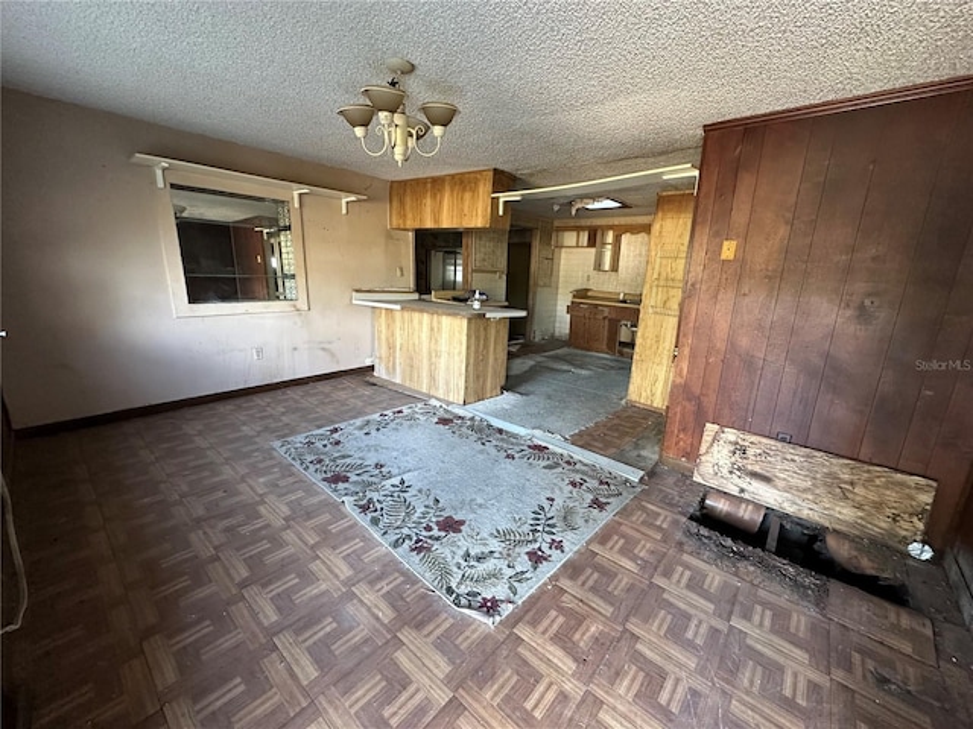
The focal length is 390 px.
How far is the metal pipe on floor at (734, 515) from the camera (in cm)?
236.1
